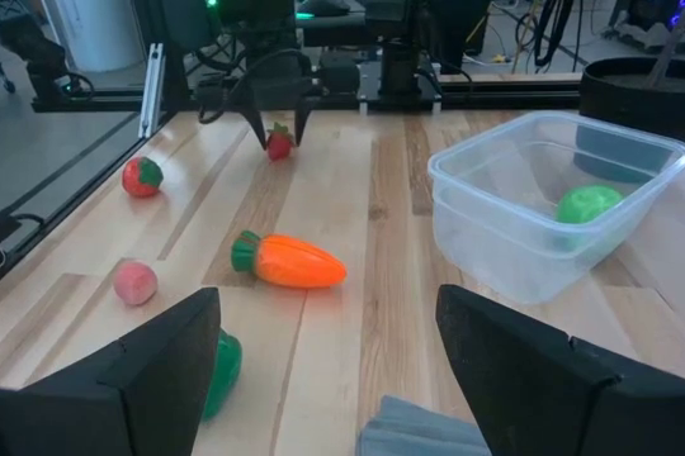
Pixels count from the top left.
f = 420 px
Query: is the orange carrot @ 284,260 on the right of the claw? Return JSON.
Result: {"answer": false}
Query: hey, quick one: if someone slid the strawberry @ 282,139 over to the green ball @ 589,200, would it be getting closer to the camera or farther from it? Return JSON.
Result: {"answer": "closer"}
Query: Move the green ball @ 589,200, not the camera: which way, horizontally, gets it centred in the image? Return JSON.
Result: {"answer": "left"}
